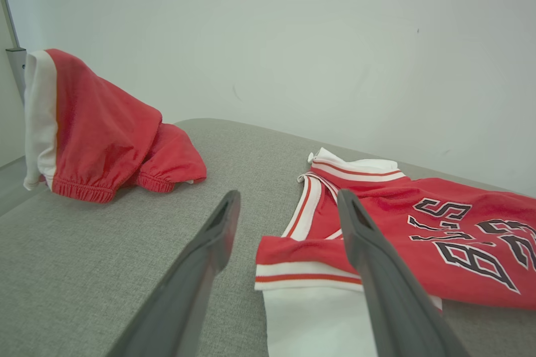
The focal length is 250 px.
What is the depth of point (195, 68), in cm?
61.1
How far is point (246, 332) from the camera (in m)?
0.168
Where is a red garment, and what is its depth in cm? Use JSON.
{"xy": [97, 133], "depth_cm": 21.2}
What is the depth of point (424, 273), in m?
0.183
